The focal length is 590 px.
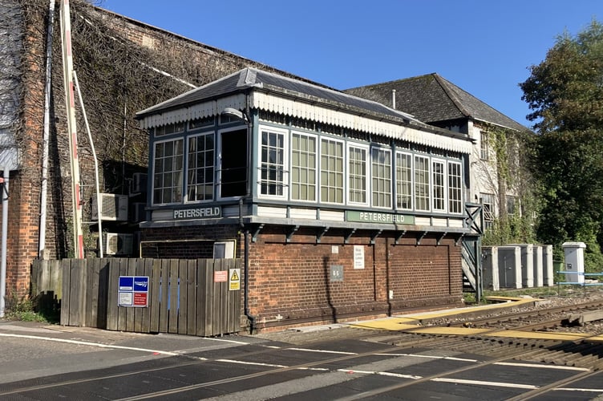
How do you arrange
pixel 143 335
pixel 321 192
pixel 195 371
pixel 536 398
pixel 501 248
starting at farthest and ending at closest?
1. pixel 501 248
2. pixel 321 192
3. pixel 143 335
4. pixel 195 371
5. pixel 536 398

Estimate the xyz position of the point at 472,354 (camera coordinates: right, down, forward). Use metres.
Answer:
(3.09, 2.77, 10.71)

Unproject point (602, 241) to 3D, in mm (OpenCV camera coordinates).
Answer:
(19471, 2619, 38406)

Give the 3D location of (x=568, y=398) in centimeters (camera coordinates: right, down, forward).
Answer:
(323, 238, 716)

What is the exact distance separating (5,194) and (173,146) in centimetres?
473

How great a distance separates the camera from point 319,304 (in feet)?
51.1

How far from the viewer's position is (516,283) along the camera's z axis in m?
27.4

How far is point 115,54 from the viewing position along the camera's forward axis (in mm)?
19297

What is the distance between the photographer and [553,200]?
115ft

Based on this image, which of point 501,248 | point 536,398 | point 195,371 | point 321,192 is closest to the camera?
point 536,398

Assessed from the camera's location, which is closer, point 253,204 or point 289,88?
point 253,204

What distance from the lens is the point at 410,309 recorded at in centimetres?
1833

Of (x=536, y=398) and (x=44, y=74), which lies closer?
(x=536, y=398)

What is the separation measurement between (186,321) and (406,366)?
5372mm

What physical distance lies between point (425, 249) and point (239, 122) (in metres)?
8.09

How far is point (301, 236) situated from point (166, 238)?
3.64 metres

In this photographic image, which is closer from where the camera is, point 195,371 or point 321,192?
point 195,371

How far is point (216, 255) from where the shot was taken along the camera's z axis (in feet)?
47.2

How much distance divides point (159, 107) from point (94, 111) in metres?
3.31

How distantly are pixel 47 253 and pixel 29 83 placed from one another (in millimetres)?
4703

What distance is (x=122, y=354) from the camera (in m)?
10.6

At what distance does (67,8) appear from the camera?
53.0 ft

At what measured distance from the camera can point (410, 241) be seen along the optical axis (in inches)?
731
